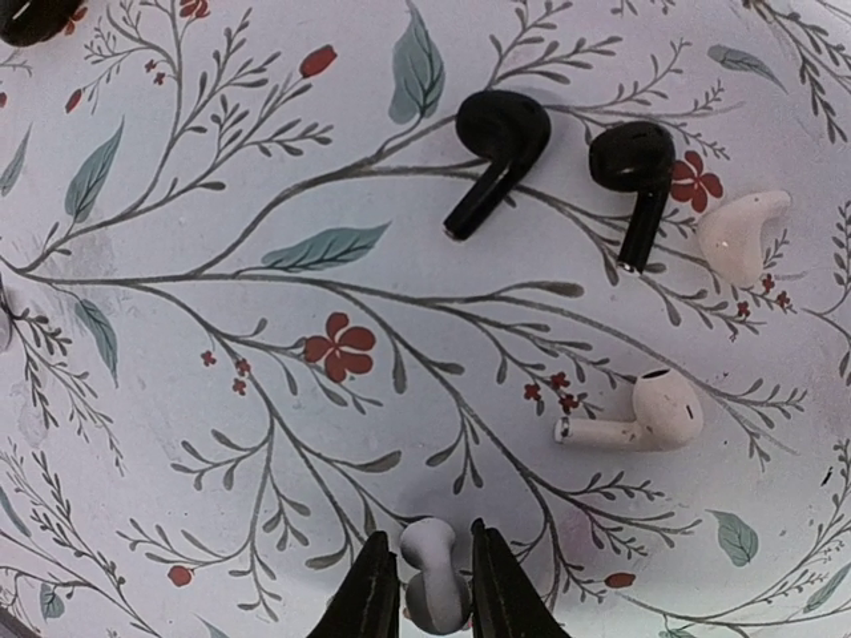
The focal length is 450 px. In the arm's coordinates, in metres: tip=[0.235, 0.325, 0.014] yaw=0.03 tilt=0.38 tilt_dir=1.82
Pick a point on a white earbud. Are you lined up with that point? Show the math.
White earbud: at (731, 229)
Where the gripper would land: (433, 548)
Error right in the picture ≈ 0.062 m
Error up in the picture ≈ 0.069 m
Picture right, in the arm's axes = (cos(yaw), sin(yaw)) = (cos(0.03), sin(0.03)) = (1.000, 0.030)
Picture up, in the arm's axes = (-sin(yaw), cos(yaw)) = (-0.030, 1.000)
Move = error right × picture right + error up × picture up = 0.062 × (1.000, 0.030) + 0.069 × (-0.030, 1.000) = (0.060, 0.071) m
Goal = tip + move = (0.235, 0.325) + (0.060, 0.071) = (0.295, 0.396) m
Length of the move = √(0.060² + 0.071²) = 0.093 m
Lined up (within 0.02 m)? 0.093 ≥ 0.02, so no
